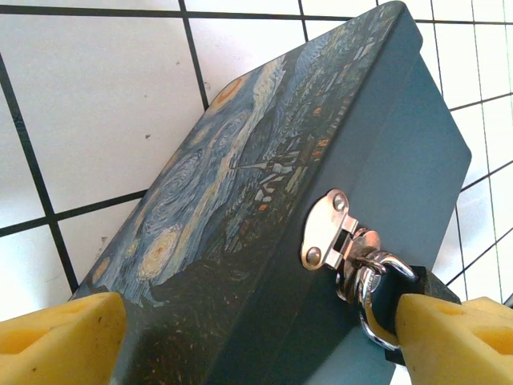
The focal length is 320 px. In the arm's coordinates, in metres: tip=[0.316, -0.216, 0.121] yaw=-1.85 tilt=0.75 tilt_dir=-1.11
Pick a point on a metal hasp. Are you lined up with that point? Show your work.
Metal hasp: pixel (327, 229)
Where the gripper would land, going straight down: (259, 309)
Error right in the image ≈ 0.010 m
Error up in the image ≈ 0.025 m
Image right, in the arm's axes = (cos(yaw), sin(yaw)) = (cos(-1.85), sin(-1.85)) = (-0.276, -0.961)
Image up, in the arm's axes = (-sin(yaw), cos(yaw)) = (0.961, -0.276)
Move = error right × image right + error up × image up = 0.010 × (-0.276, -0.961) + 0.025 × (0.961, -0.276) = (0.021, -0.017) m
Goal = tip + move = (0.316, -0.216) + (0.021, -0.017) = (0.337, -0.233) m
Distance to move = √(0.021² + (-0.017)²) = 0.027 m
Lined up (within 0.02 m)? 0.027 ≥ 0.02, so no
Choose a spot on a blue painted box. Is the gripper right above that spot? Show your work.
Blue painted box: pixel (240, 200)
Where the gripper would land, going straight down: (259, 309)
Error right in the image ≈ 0.000 m
Error up in the image ≈ 0.032 m
Image right, in the arm's axes = (cos(yaw), sin(yaw)) = (cos(-1.85), sin(-1.85)) = (-0.276, -0.961)
Image up, in the arm's axes = (-sin(yaw), cos(yaw)) = (0.961, -0.276)
Move = error right × image right + error up × image up = 0.000 × (-0.276, -0.961) + 0.032 × (0.961, -0.276) = (0.031, -0.009) m
Goal = tip + move = (0.316, -0.216) + (0.031, -0.009) = (0.347, -0.225) m
Distance to move = √(0.031² + (-0.009)²) = 0.032 m
Lined up (within 0.02 m)? 0.032 ≥ 0.02, so no
